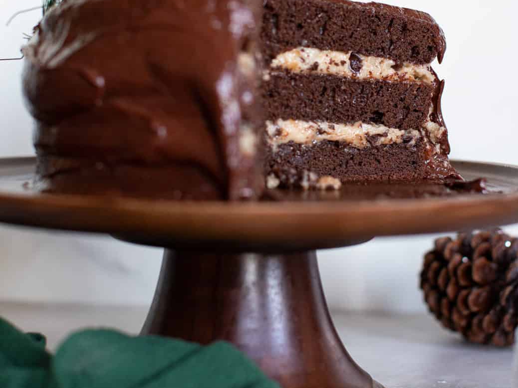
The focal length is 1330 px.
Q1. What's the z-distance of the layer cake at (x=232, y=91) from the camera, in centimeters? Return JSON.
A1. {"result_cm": 48.1}

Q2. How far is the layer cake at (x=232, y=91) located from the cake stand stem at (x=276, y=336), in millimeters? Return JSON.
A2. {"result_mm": 114}

